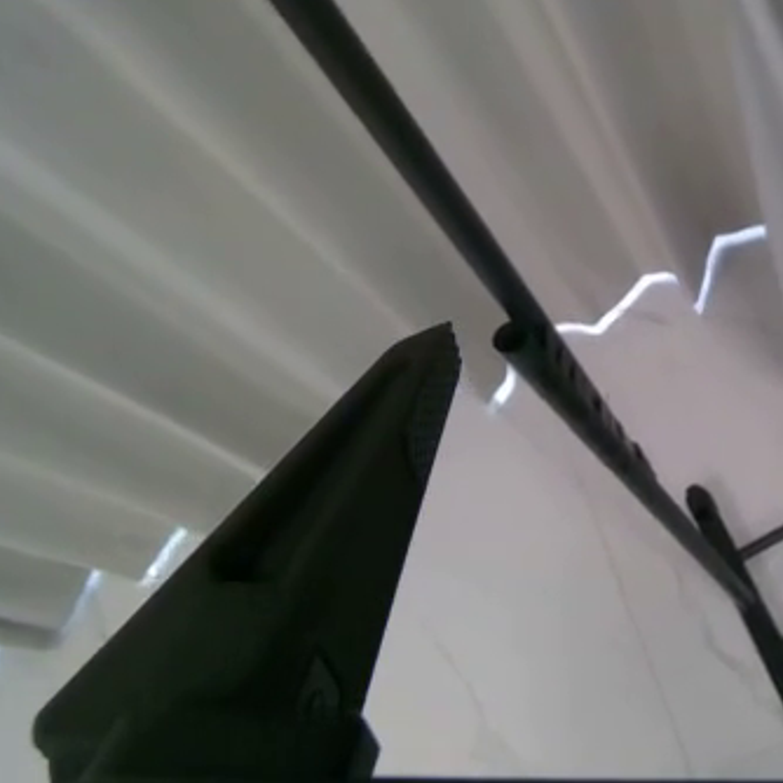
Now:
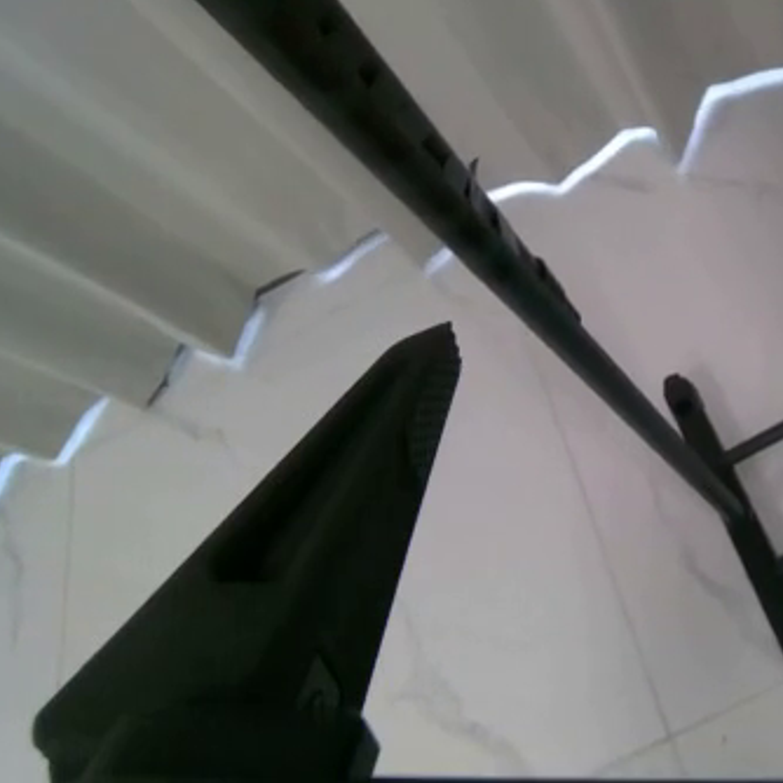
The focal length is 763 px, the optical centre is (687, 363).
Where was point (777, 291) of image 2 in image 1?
[778, 414]
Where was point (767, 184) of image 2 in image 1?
[768, 321]
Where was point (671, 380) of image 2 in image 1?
[692, 490]
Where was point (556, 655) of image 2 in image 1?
[603, 720]
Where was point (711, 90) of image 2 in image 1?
[717, 238]
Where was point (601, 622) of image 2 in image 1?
[639, 692]
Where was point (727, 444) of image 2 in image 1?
[739, 543]
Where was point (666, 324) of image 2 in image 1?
[687, 440]
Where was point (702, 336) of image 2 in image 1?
[717, 450]
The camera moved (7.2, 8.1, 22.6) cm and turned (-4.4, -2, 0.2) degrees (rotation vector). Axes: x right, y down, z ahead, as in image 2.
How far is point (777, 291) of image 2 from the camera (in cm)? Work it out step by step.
Same point in image 1: (778, 414)
Lens distortion: small
Corrected for the turn = (778, 414) rotated by (4.4, 2, -0.2) degrees = (805, 355)
Disparity in y = 355 - 291 = 64 px
Pixels from centre = 355 - 363 = -8 px
Depth = (focal length * move down - pixels from centre * move ahead) / disparity = (763 * 8.1 - (-8) * 22.6) / 64 = (6180.3 - (-180.8)) / 64 = 6361.1 / 64 = 99.4 cm
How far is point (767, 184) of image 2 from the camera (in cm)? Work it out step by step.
Same point in image 1: (768, 321)
Lens distortion: small
Corrected for the turn = (768, 321) rotated by (4.4, 2, -0.2) degrees = (795, 261)
Disparity in y = 261 - 184 = 77 px
Pixels from centre = 261 - 363 = -102 px
Depth = (focal length * move down - pixels from centre * move ahead) / disparity = (763 * 8.1 - (-102) * 22.6) / 77 = (6180.3 - (-2305.2)) / 77 = 8485.5 / 77 = 110.2 cm
